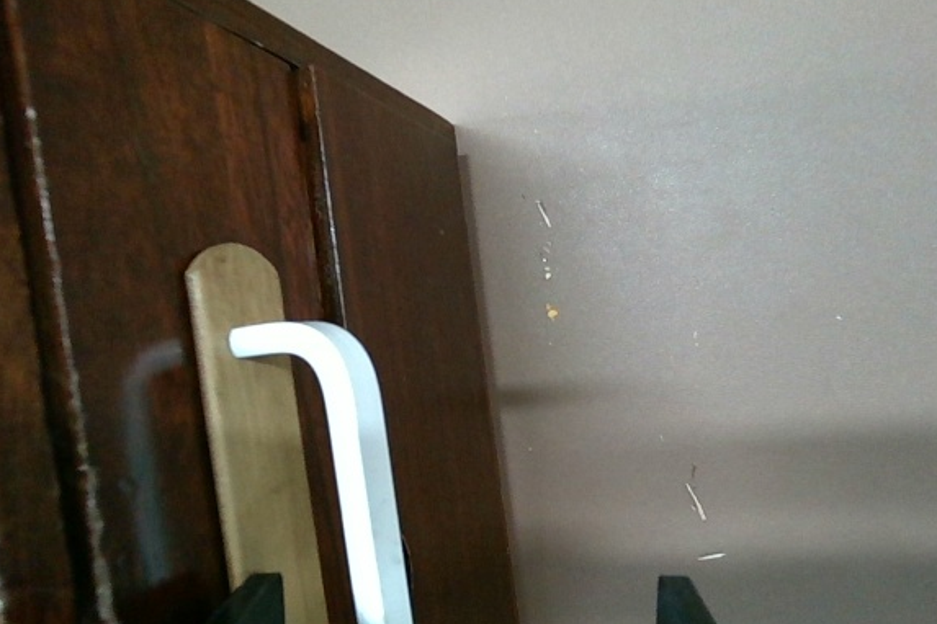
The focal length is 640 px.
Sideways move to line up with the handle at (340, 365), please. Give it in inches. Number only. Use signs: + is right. -1.1
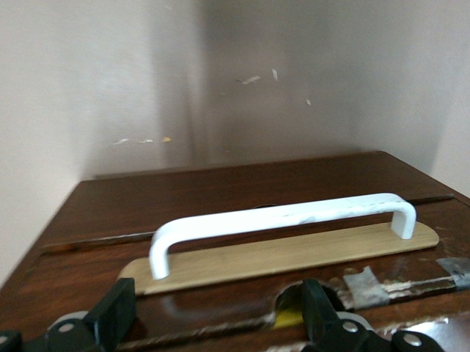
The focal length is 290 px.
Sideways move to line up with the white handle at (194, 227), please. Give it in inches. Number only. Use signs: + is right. -0.5
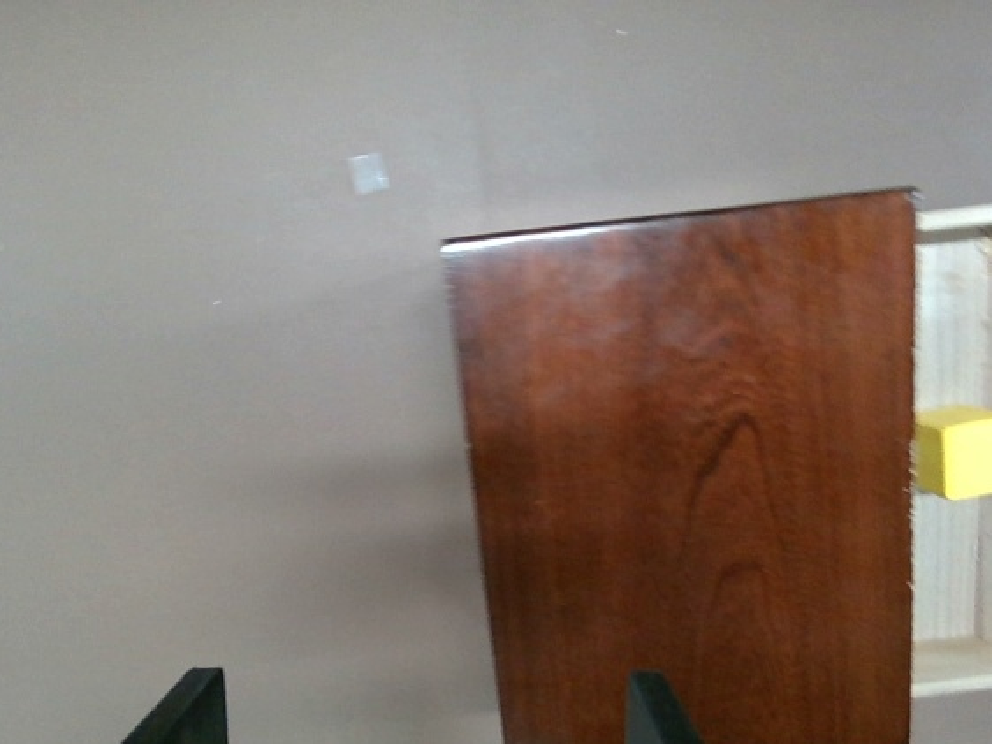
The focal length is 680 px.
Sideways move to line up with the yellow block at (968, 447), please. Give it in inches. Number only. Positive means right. 13.2
